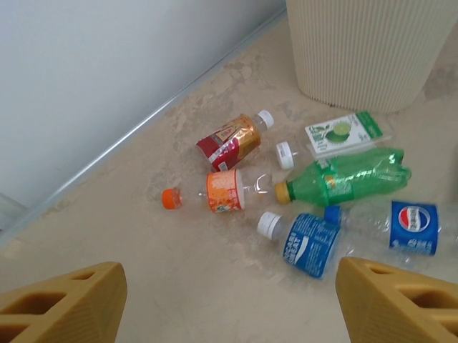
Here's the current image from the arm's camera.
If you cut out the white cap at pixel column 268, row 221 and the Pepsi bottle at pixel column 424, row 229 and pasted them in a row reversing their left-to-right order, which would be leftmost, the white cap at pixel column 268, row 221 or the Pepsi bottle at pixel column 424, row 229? the Pepsi bottle
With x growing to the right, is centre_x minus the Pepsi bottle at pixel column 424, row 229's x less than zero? yes
